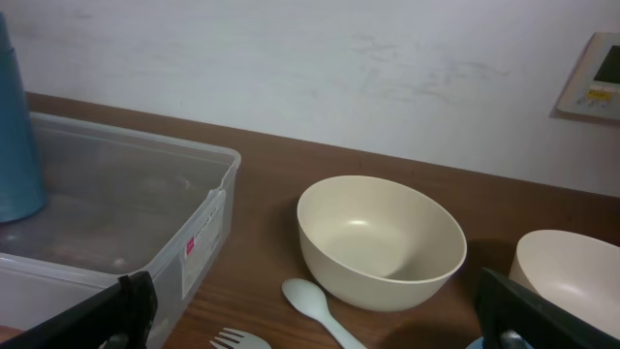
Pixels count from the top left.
Left or right of the claw is the container at (134, 217)? left
From this vantage point, how far off is the container at (134, 217) (cm)? Close to 36.6 centimeters.
Figure out the distance from the fingertips to the cream bowl at (384, 243). Report lengths in cm. 30.3 centimeters.
To reach the spoon, how far do I go left or right, up or down, forward or back (cm)? 0.3 centimeters left, 15.4 centimeters down and 14.7 centimeters forward to get there.
Distance of the blue cup from the gripper fingertips (cm)? About 38.7 centimeters.
